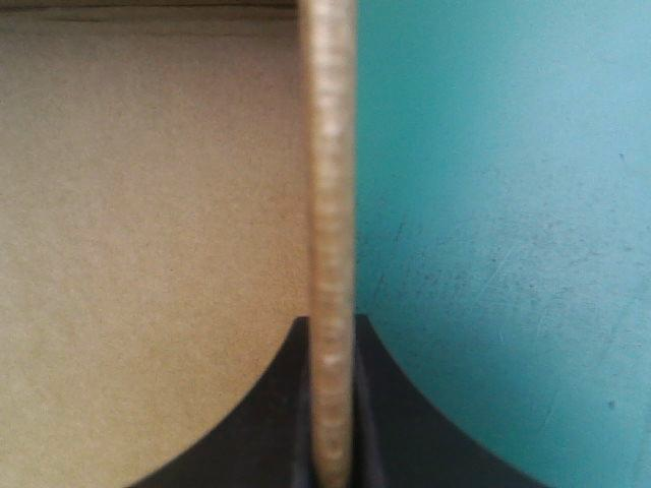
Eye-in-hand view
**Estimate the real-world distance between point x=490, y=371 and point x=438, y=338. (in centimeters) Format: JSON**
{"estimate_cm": 4.3}

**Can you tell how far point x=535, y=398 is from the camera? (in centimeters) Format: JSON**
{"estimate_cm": 34.0}

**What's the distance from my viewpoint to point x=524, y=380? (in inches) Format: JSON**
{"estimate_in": 13.6}

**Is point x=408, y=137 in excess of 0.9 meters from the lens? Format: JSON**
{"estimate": false}

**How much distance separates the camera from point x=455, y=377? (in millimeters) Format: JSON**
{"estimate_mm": 365}

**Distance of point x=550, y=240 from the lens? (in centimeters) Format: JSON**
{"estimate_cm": 36.9}

